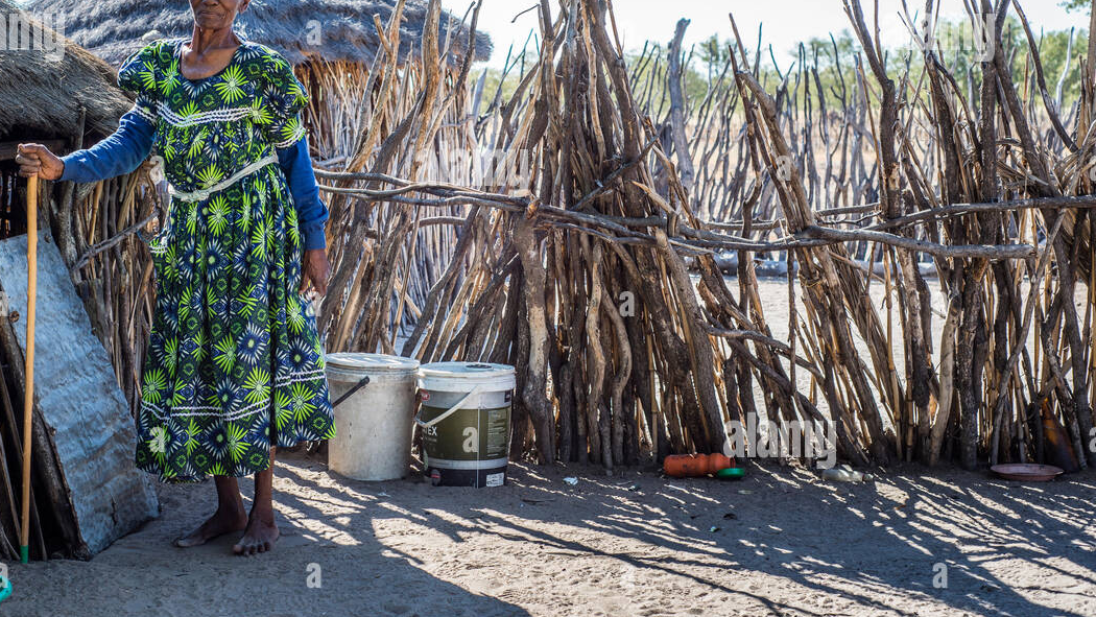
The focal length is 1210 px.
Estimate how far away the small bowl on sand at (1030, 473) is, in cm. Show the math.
Endpoints: (990, 472), (1063, 472)
Real size ≈ 23.6 cm
Apparent size = 1063 - 990 = 73 px
Distance from the camera = focal length × real size / apparent size = 1210 × 23.6 / 73 = 391.2 cm
